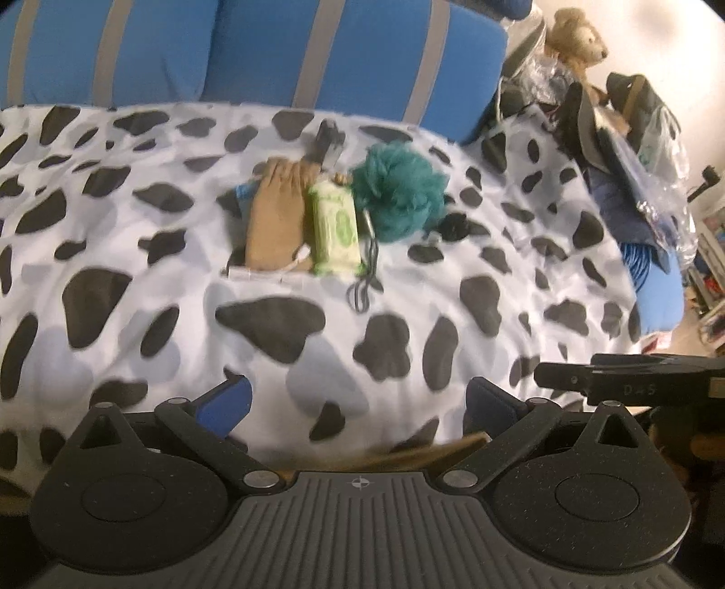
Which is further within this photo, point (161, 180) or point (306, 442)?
point (161, 180)

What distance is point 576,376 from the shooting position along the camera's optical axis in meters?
0.180

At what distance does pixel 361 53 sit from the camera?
0.496 meters

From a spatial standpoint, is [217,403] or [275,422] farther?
[275,422]

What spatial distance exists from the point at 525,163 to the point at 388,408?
593 mm

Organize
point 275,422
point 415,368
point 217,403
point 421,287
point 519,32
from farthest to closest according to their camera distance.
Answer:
point 519,32 → point 421,287 → point 415,368 → point 275,422 → point 217,403

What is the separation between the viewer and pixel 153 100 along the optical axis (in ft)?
1.446

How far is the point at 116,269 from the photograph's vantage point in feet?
0.924

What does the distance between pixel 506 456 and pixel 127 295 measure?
1.105 ft

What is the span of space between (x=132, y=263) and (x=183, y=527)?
340 millimetres

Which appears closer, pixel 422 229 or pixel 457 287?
pixel 457 287

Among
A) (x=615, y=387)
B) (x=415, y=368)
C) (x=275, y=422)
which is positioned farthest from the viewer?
(x=415, y=368)

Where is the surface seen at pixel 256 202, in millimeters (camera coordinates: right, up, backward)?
(-111, 107, -341)

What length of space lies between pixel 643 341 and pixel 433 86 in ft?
2.158

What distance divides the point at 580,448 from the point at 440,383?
29.8 cm

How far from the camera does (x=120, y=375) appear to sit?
230 mm

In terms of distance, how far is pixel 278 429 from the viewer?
27.8 cm

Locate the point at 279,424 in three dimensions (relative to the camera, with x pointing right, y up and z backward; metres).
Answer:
(-0.071, -0.108, -0.279)

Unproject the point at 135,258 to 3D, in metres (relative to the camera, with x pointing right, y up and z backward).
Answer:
(-0.241, 0.047, -0.302)

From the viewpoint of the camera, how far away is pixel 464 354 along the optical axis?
371 millimetres

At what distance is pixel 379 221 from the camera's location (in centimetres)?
41.4

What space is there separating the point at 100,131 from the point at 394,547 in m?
0.666

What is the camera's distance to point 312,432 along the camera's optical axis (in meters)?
0.291
